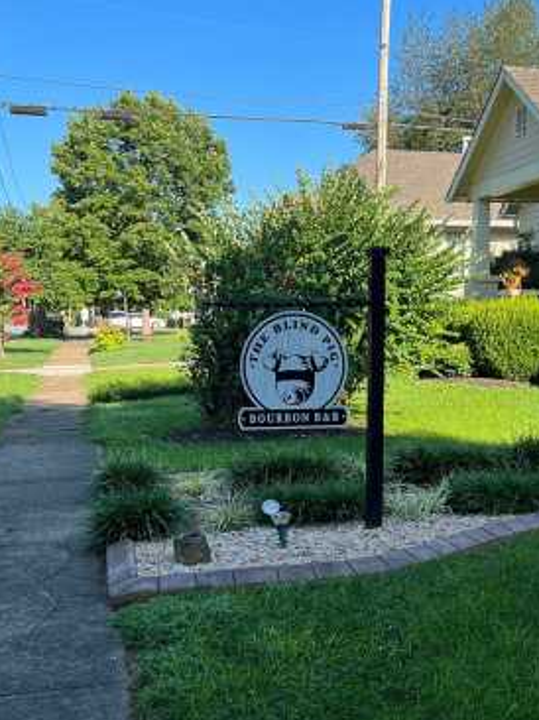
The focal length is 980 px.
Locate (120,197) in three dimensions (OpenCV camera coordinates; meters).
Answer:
(-6.57, -7.17, 44.42)

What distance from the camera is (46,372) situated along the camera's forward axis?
22019 mm

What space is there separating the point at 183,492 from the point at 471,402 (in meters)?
5.82

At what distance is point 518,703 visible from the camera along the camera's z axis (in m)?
3.24

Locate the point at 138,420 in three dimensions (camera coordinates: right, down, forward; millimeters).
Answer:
(-1534, 712, 11545)

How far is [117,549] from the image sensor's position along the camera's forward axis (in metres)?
5.63

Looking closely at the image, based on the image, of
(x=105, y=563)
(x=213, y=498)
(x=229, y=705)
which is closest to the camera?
(x=229, y=705)

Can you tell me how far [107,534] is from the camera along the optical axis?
5.90 metres

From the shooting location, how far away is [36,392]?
56.2 ft

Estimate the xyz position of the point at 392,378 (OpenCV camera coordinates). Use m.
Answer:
(1.82, 0.28, 14.42)

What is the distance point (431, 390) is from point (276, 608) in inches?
371

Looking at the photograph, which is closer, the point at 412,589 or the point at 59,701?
the point at 59,701

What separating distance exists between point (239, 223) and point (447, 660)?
25.1 feet

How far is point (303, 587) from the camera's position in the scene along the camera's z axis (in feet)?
15.7

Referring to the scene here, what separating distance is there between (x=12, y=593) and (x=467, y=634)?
241cm

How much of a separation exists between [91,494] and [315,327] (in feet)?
8.01

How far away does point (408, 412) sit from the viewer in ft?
37.2

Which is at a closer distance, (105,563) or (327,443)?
(105,563)

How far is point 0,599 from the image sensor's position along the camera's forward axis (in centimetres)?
494

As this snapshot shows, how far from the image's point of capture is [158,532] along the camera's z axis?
19.7 feet

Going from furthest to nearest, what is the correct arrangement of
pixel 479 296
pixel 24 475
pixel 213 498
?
1. pixel 479 296
2. pixel 24 475
3. pixel 213 498

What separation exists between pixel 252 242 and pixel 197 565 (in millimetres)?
5855

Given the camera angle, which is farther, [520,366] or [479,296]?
[479,296]
